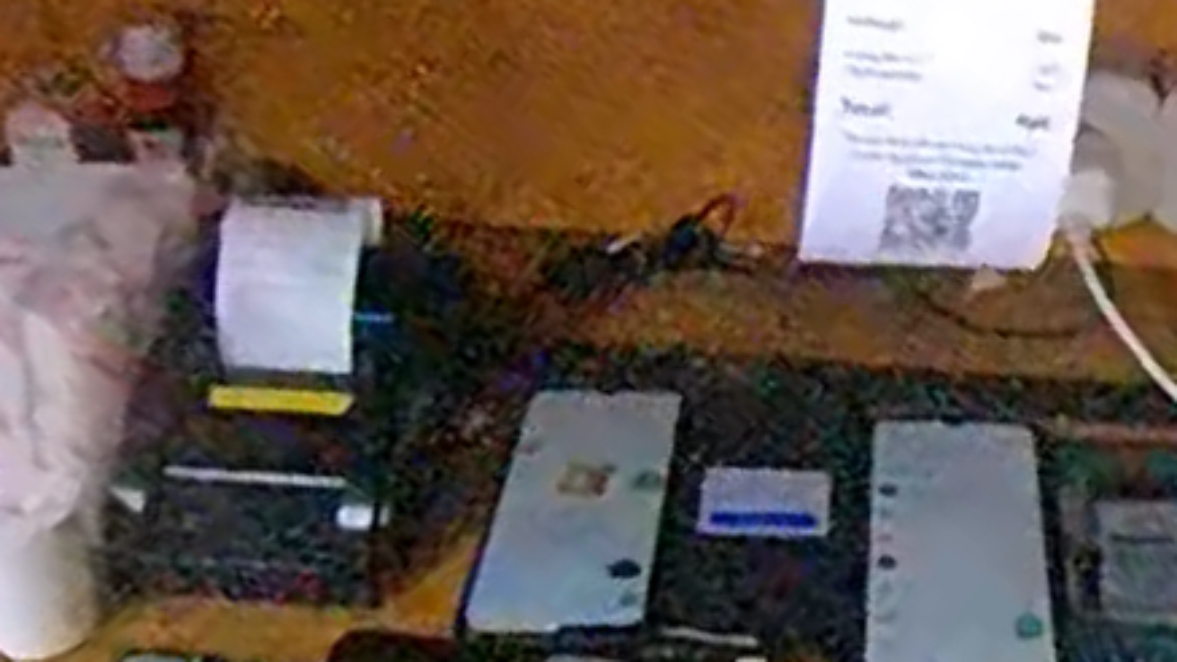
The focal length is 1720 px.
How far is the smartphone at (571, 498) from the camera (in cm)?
71.0
